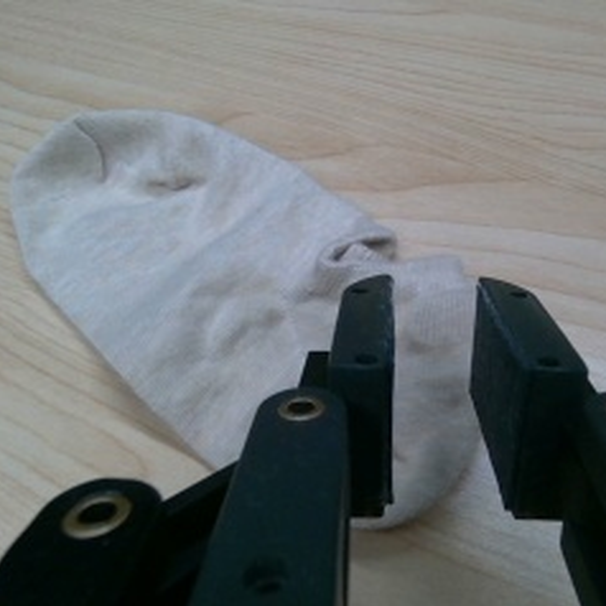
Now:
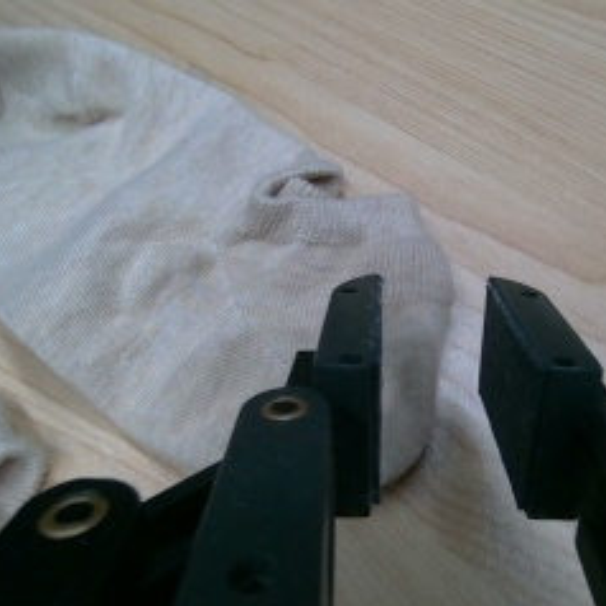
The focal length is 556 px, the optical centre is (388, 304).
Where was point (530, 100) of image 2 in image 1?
[180, 37]
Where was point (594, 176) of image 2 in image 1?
[218, 71]
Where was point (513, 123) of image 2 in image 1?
[165, 52]
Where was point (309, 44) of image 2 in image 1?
[21, 34]
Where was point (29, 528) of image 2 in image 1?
on the gripper
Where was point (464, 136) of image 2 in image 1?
[131, 66]
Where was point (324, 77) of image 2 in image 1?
[31, 51]
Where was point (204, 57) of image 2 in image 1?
out of view
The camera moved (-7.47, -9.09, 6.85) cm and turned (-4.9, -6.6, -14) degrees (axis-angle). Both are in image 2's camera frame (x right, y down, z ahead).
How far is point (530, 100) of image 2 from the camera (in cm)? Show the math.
In image 1: (180, 37)
Lens distortion: small
With the camera's turn undone = (180, 37) rotated by (4.9, 6.6, 14) degrees = (318, -51)
Disparity in x = 318 - 530 = -212 px
Pixels from centre = 318 - 388 = -70 px
Depth = (focal length * move right - pixels from centre * move ahead) / disparity = (556 * (-7.47) - (-70) * 6.85) / (-212) = (-4153.32 - (-479.5)) / (-212) = -3673.82 / (-212) = 17.3 cm
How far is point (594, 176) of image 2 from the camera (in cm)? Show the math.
In image 1: (218, 71)
Lens distortion: small
With the camera's turn undone = (218, 71) rotated by (4.9, 6.6, 14) degrees = (347, -8)
Disparity in x = 347 - 594 = -247 px
Pixels from centre = 347 - 388 = -41 px
Depth = (focal length * move right - pixels from centre * move ahead) / disparity = (556 * (-7.47) - (-41) * 6.85) / (-247) = (-4153.32 - (-280.85)) / (-247) = -3872.47 / (-247) = 15.7 cm
